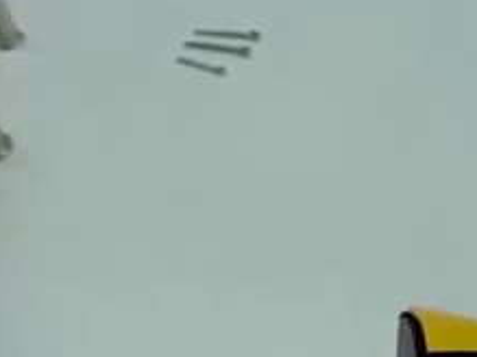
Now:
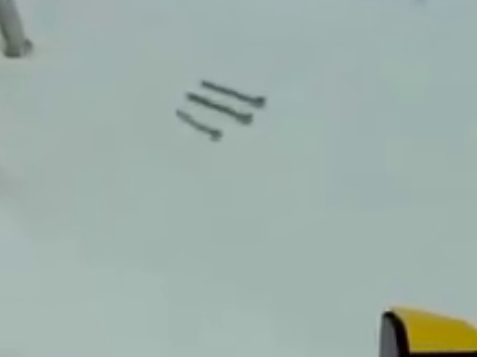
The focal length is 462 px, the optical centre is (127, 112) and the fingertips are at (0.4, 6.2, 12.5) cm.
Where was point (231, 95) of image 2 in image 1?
[225, 35]
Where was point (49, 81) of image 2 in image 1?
[47, 62]
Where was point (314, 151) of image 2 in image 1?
[315, 69]
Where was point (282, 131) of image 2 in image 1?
[280, 60]
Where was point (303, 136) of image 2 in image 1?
[301, 62]
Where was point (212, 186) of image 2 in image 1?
[221, 126]
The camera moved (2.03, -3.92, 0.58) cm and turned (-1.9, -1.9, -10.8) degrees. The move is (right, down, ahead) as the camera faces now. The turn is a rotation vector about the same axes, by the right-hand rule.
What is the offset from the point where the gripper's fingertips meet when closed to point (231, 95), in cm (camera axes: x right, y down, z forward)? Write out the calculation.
In image 1: (225, 35)
Lens distortion: small
Corrected for the turn = (225, 35) rotated by (1.9, 1.9, 10.8) degrees = (256, 40)
Disparity in y = 40 − 95 = -55 px
Pixels from centre = 40 − 112 = -72 px
Depth = (focal length × move down − pixels from centre × move ahead) ÷ disparity = (462 × (-3.92) − (-72) × 0.58) ÷ (-55) = (-1811.04 − (-41.76)) ÷ (-55) = -1769.28 ÷ (-55) = 32.2 cm
Right of the camera ≈ 7.4 cm
Down from the camera ≈ -1.3 cm
From the fingertips = (right, down, depth) − fingertips = (7.4, -1.3, 32.2) − (0.4, 6.2, 12.5) = (7.0, -7.5, 19.7) cm
If I closed now, would that point be between the fingertips? no
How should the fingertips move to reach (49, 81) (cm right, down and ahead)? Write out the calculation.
In image 1: (47, 62)
Lens distortion: small
Corrected for the turn = (47, 62) rotated by (1.9, 1.9, 10.8) degrees = (74, 34)
Disparity in y = 34 − 81 = -47 px
Pixels from centre = 34 − 112 = -78 px
Depth = (focal length × move down − pixels from centre × move ahead) ÷ disparity = (462 × (-3.92) − (-78) × 0.58) ÷ (-47) = (-1811.04 − (-45.24)) ÷ (-47) = -1765.8 ÷ (-47) = 37.6 cm
Right of the camera = (x − centre x) × depth ÷ focal length = (49 − 127) × 37.6 ÷ 462 = -6.3 cm
Down from the camera = (y − centre y) × depth ÷ focal length = (81 − 112) × 37.6 ÷ 462 = -2.5 cm
From the fingertips = (right, down, depth) − fingertips = (-6.3, -2.5, 37.6) − (0.4, 6.2, 12.5) = (-6.7, -8.7, 25.1) cm
If I closed now, would that point be between the fingertips? no
